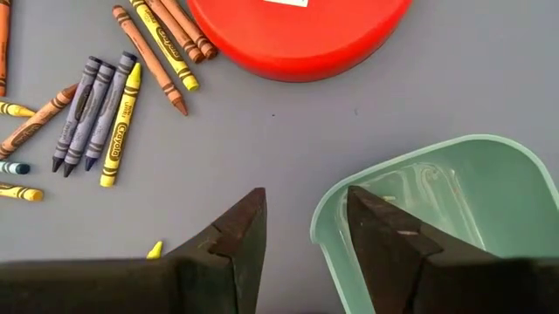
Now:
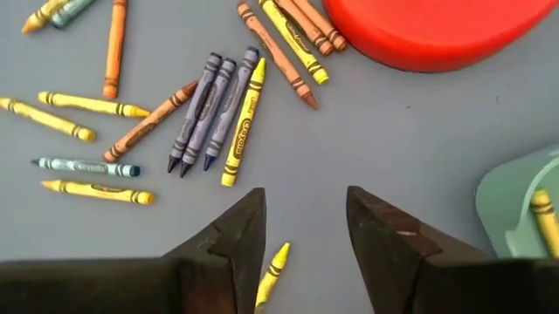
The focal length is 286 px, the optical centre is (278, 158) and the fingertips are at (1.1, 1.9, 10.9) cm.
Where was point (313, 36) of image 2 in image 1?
[181, 42]
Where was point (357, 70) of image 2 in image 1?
[229, 76]
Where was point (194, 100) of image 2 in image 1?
[74, 103]
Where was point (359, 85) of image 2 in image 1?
[228, 92]
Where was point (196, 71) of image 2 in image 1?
[78, 73]
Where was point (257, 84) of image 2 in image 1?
[131, 89]
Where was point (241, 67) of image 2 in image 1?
[116, 72]
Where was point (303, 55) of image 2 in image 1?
[172, 61]
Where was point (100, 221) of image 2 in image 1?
out of view
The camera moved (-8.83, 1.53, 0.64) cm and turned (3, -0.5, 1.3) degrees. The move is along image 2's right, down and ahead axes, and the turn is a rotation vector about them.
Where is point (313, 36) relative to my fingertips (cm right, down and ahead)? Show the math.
Same point in image 1: (181, 42)
Lens distortion: small
Corrected for the turn = (181, 42) rotated by (-3, 0.5, -1.3) degrees = (183, 62)
Disparity in x = 183 - 313 = -130 px
Pixels from centre = 183 - 278 = -95 px
Depth = (focal length · move right - pixels from centre · move ahead) / disparity = (286 · (-8.83) - (-95) · 0.64) / (-130) = (-2525.38 - (-60.8)) / (-130) = -2464.58 / (-130) = 19.0 cm
Right of the camera = (x - centre x) · depth / focal length = (313 - 278) · 19.0 / 286 = 2.3 cm
Down from the camera = (y - centre y) · depth / focal length = (36 - 158) · 19.0 / 286 = -8.1 cm
Offset = (right, down, depth) - fingertips = (2.3, -8.1, 19.0) - (1.1, 1.9, 10.9) = (1.2, -10.0, 8.1) cm
Between the fingers? no
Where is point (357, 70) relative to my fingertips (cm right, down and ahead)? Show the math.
Same point in image 1: (229, 76)
Lens distortion: small
Corrected for the turn = (229, 76) rotated by (-3, 0.5, -1.3) degrees = (231, 93)
Disparity in x = 231 - 357 = -126 px
Pixels from centre = 231 - 278 = -47 px
Depth = (focal length · move right - pixels from centre · move ahead) / disparity = (286 · (-8.83) - (-47) · 0.64) / (-126) = (-2525.38 - (-30.08)) / (-126) = -2495.3 / (-126) = 19.8 cm
Right of the camera = (x - centre x) · depth / focal length = (357 - 278) · 19.8 / 286 = 5.5 cm
Down from the camera = (y - centre y) · depth / focal length = (70 - 158) · 19.8 / 286 = -6.1 cm
Offset = (right, down, depth) - fingertips = (5.5, -6.1, 19.8) - (1.1, 1.9, 10.9) = (4.4, -8.0, 8.9) cm
Between the fingers? no
